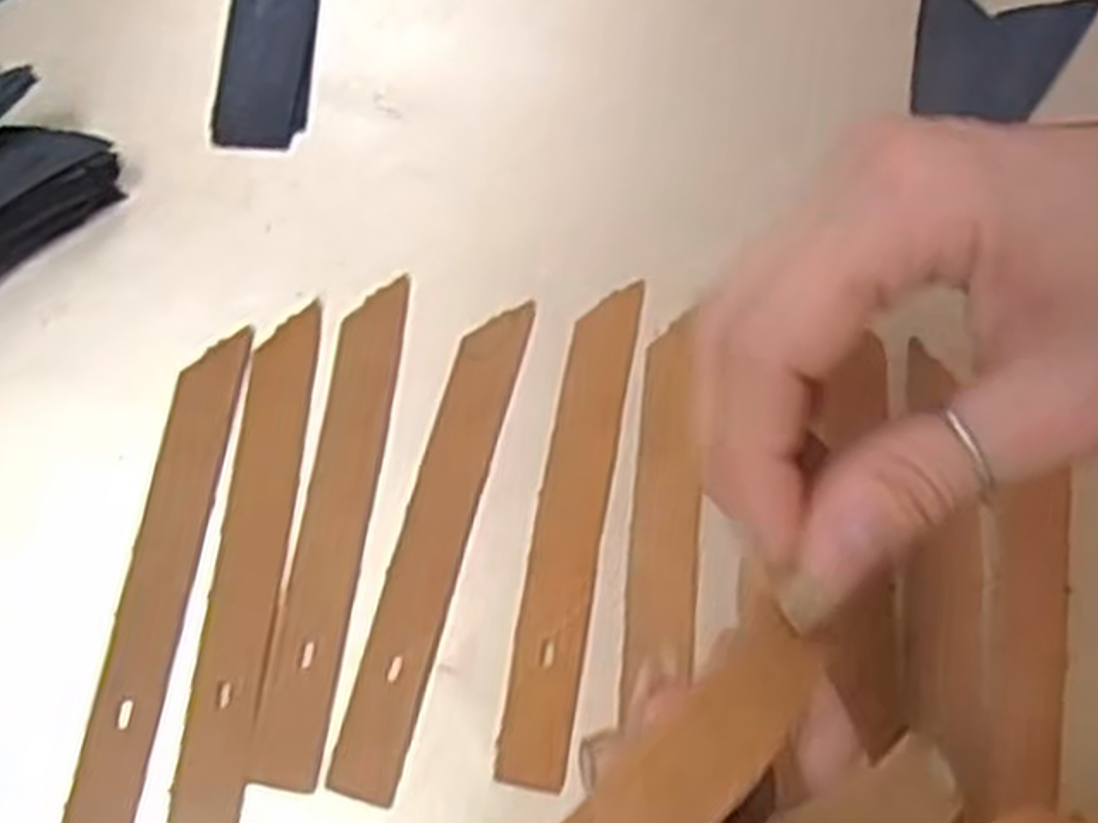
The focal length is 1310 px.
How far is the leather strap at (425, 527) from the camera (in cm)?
32.2
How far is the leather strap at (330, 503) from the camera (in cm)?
32.3
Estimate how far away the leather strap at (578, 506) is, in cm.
32.2
